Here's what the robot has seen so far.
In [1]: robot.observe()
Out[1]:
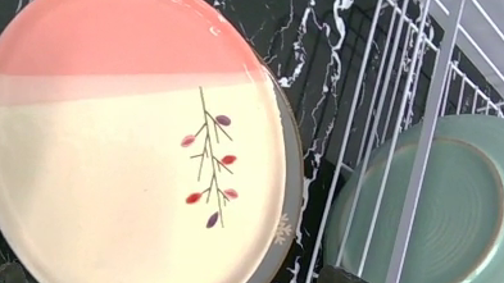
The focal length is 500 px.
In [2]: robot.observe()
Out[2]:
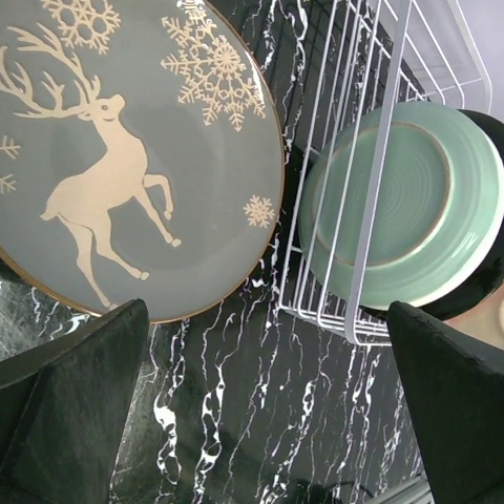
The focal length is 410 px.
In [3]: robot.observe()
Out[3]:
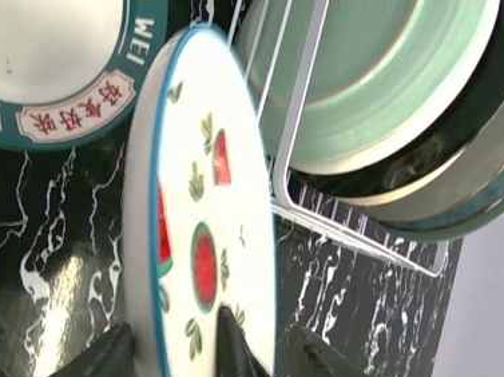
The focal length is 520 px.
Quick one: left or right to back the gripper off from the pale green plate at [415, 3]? left
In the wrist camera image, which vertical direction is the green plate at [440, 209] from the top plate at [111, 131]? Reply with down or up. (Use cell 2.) down
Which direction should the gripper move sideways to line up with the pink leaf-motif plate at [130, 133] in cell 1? left
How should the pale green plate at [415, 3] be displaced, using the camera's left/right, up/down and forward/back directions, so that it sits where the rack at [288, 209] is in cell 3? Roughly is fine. 68 millimetres left / 116 millimetres down / 62 millimetres forward
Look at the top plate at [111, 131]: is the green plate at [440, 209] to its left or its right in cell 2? right
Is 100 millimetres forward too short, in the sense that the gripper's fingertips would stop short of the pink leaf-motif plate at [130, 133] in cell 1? yes
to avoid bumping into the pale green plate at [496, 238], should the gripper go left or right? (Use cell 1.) left
